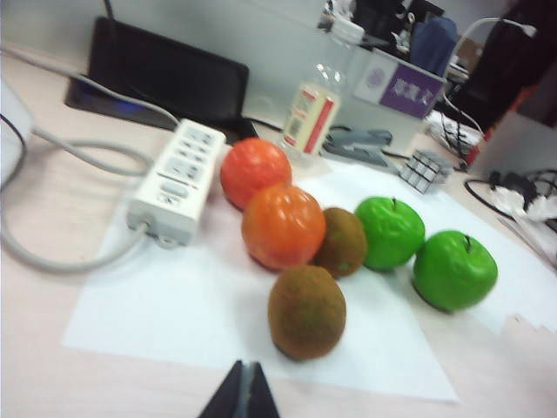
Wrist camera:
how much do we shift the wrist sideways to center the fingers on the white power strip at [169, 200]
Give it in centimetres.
Left 9.1 centimetres

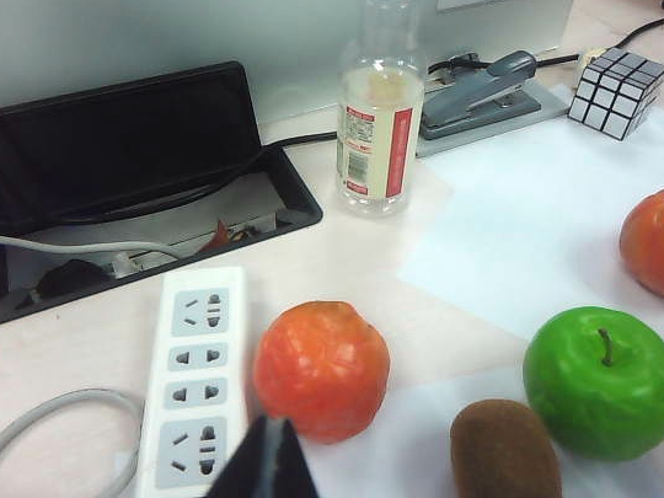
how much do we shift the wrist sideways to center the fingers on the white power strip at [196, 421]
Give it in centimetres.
Left 6.3 centimetres

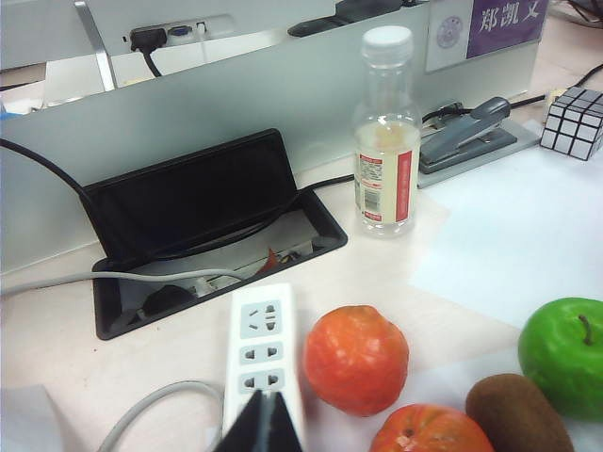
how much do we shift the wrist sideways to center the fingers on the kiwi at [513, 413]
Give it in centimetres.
Right 13.1 centimetres

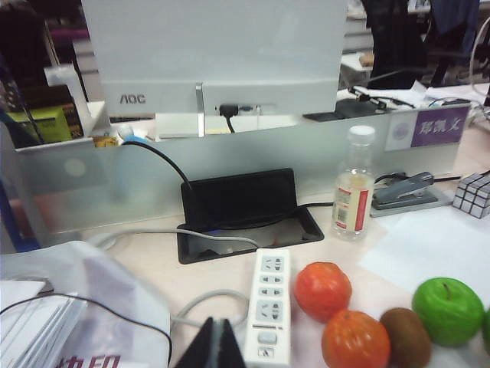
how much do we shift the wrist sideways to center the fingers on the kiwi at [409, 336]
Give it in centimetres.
Right 18.7 centimetres

